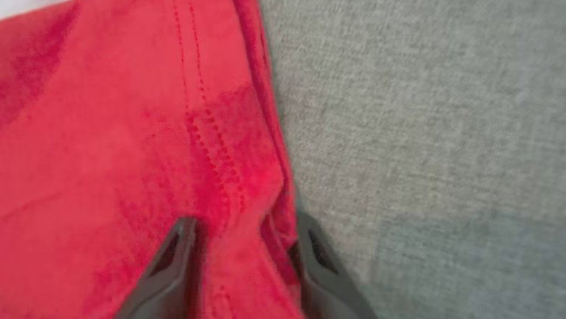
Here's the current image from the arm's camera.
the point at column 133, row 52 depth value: 4.4 inches
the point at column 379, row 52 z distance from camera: 3.7 inches
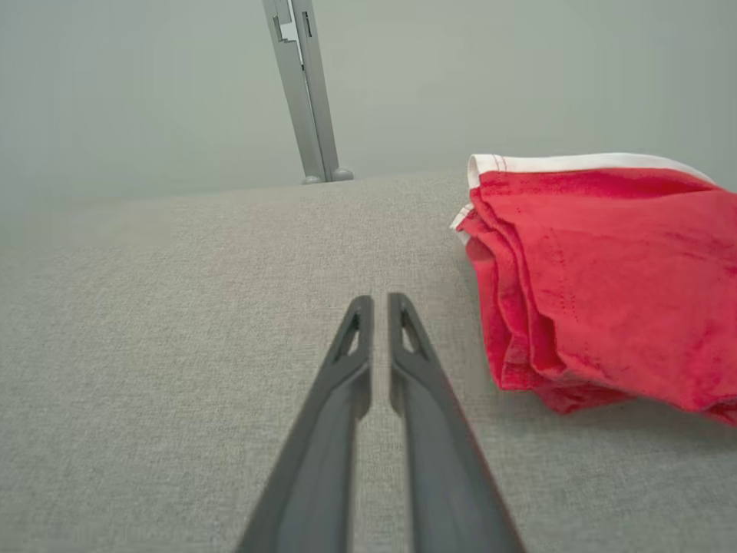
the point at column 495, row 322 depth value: 6.3 inches
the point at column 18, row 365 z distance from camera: 9.4 inches
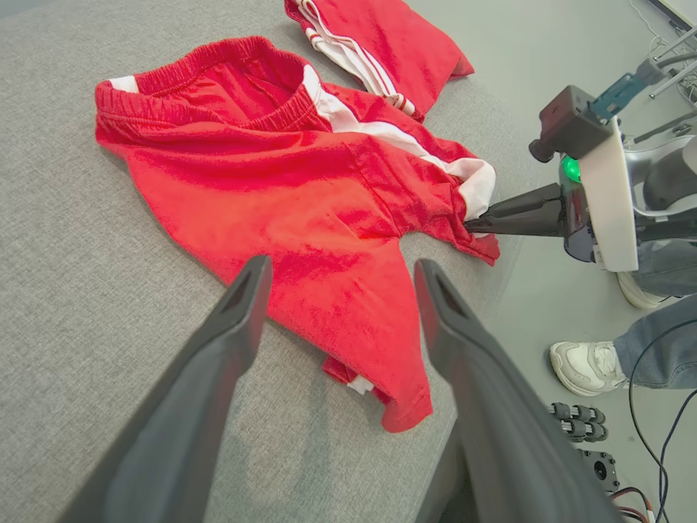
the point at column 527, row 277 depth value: 30.6 inches
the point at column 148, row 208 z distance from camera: 8.2 inches
